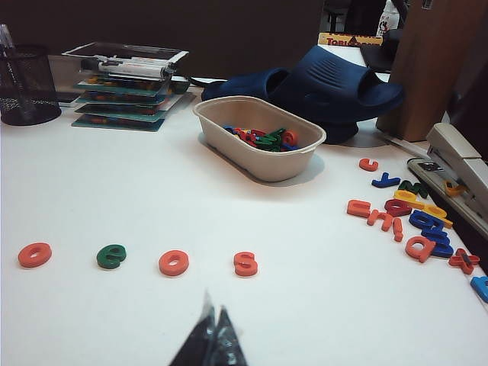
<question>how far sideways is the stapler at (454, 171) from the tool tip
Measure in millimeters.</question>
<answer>Right by 236 mm.</answer>
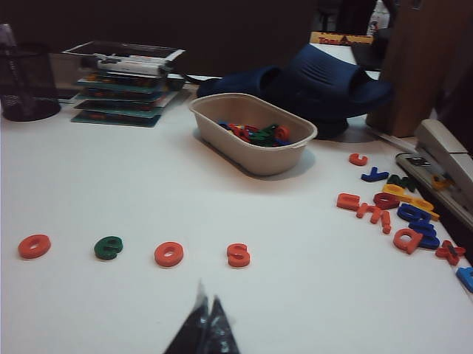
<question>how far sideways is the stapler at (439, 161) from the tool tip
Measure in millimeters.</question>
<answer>Right by 237 mm.</answer>
